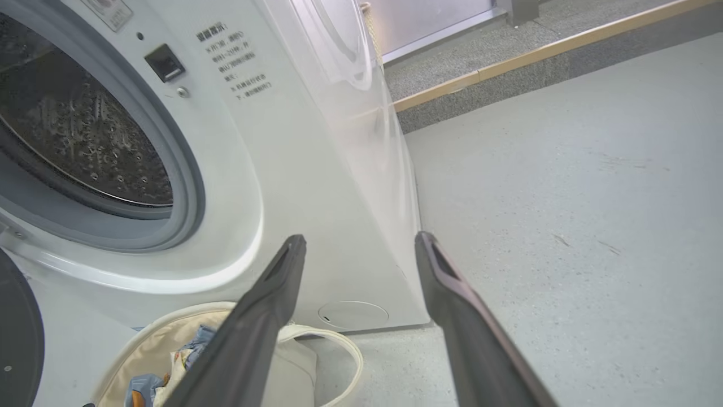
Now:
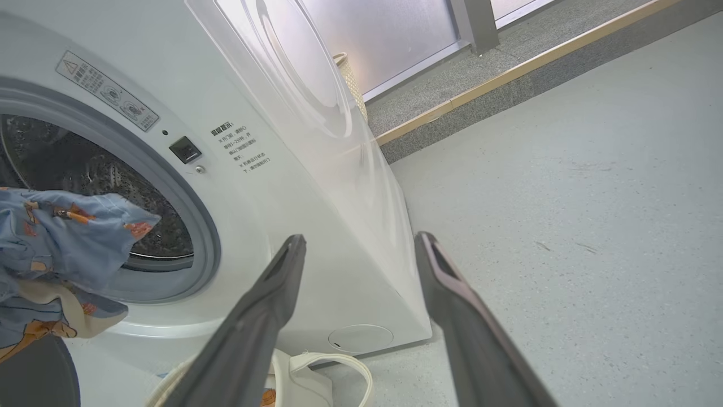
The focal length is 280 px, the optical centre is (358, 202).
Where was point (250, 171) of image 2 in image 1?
[245, 98]
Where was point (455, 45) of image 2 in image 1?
[489, 12]
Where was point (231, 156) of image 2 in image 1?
[222, 74]
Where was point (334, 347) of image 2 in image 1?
[323, 321]
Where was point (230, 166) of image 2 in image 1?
[220, 89]
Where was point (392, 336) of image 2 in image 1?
[388, 316]
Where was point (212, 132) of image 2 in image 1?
[199, 36]
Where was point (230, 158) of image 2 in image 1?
[220, 77]
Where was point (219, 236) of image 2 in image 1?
[204, 182]
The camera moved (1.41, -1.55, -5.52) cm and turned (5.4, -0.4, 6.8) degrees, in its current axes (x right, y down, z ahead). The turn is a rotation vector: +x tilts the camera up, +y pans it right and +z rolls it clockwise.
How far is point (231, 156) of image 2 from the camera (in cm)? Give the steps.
Same point in image 1: (222, 74)
Lens distortion: small
Without the rotation = (222, 74) rotated by (-5.4, 0.4, -6.8) degrees = (217, 121)
Parallax in y = 121 − 156 = -35 px
Pixels from centre = 121 − 202 = -81 px
Depth = (focal length × move down − pixels from centre × move ahead) / parallax = (280 × (-1.55) − (-81) × (-5.52)) / (-35) = (-434 − 447.12) / (-35) = -881.12 / (-35) = 25.2 cm
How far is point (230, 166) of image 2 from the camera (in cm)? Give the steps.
Same point in image 1: (220, 89)
Lens distortion: small
Without the rotation = (220, 89) rotated by (-5.4, 0.4, -6.8) degrees = (216, 135)
Parallax in y = 135 − 166 = -31 px
Pixels from centre = 135 − 202 = -67 px
Depth = (focal length × move down − pixels from centre × move ahead) / parallax = (280 × (-1.55) − (-67) × (-5.52)) / (-31) = (-434 − 369.84) / (-31) = -803.84 / (-31) = 25.9 cm
